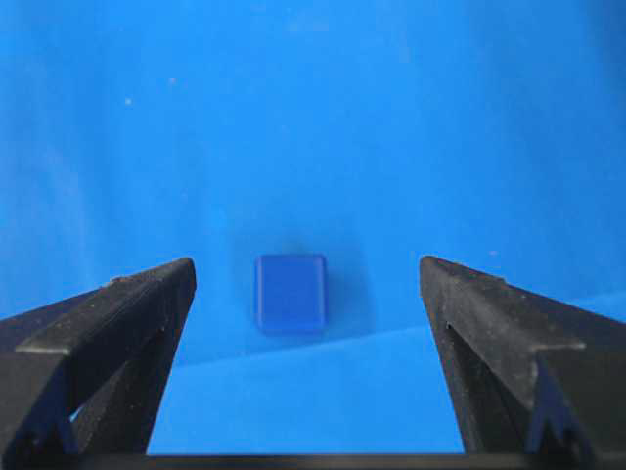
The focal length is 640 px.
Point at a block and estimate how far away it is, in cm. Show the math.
Position in the image: (290, 293)
Endpoints: (254, 295), (327, 295)
Apparent span = 327 − 254 = 73 px
Physical span ≈ 4.1 cm
Depth = focal length × physical span / apparent span = 640 × 4.1 / 73 = 35.9 cm
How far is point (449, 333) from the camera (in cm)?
13.2
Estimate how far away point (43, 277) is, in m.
0.39
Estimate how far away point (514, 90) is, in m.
0.45
